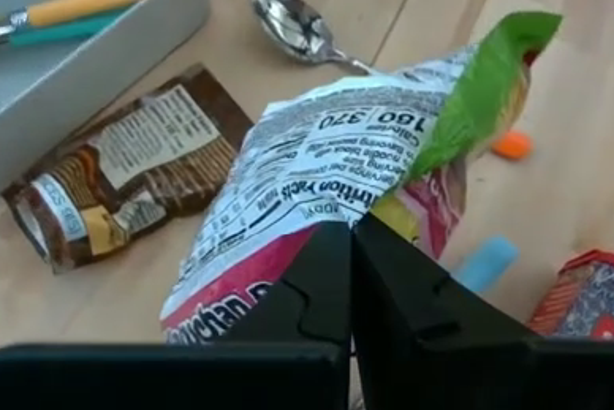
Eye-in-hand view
Prompt: If this photo were placed immediately to the left of another photo, would the food packet at column 132, row 176 be closer to the join than to this photo's outer edge?
A: no
B: yes
Response: A

Prompt: If you ran np.fliplr on the photo, which side would the food packet at column 132, row 176 appear on, left or right?
A: right
B: left
Response: A

